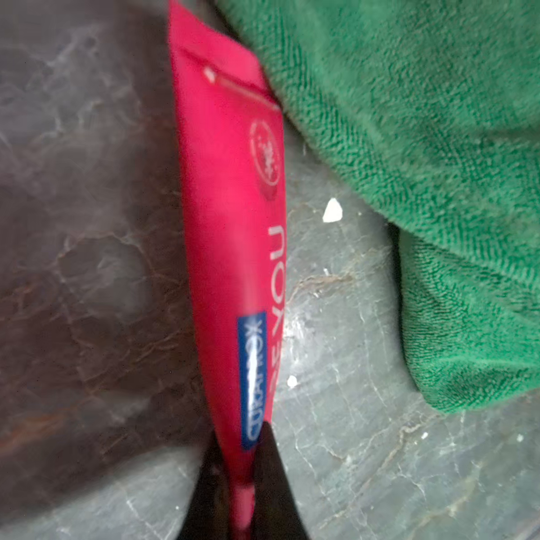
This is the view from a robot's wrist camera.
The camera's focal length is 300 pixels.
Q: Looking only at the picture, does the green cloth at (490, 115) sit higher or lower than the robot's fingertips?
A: higher
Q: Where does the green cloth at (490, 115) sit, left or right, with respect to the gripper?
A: right
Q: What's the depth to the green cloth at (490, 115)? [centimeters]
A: 9.3
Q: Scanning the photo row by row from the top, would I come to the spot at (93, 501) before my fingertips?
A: no
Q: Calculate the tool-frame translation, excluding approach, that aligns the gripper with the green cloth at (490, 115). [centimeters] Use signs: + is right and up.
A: 7.7, 8.5
